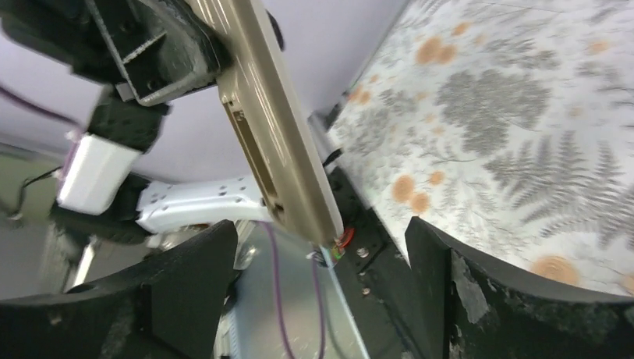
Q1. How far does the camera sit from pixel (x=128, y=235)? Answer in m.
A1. 0.480 metres

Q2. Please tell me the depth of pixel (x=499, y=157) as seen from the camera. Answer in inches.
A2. 14.5 inches

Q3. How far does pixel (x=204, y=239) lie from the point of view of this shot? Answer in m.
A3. 0.115 metres

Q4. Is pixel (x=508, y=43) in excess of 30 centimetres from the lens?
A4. yes

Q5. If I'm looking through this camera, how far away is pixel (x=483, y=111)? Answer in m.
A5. 0.402 metres

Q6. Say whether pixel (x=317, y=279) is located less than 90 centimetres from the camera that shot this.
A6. yes

